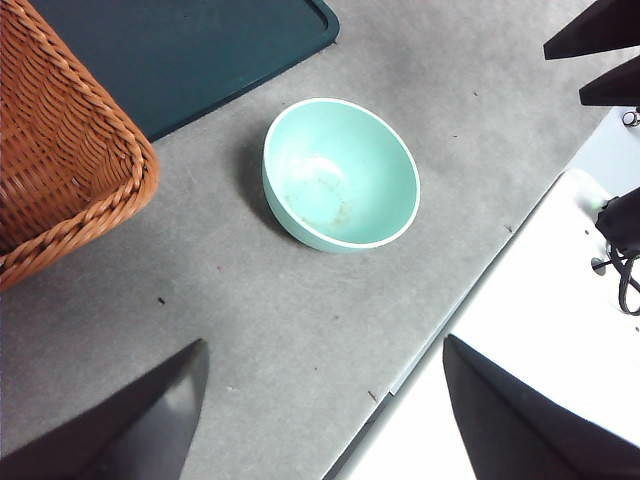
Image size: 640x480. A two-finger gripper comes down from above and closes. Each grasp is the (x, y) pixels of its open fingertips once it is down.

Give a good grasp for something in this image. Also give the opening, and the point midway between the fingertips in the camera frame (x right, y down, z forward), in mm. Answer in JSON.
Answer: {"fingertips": [[279, 259], [298, 210]], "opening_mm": 44, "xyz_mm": [-28, -5, 330]}

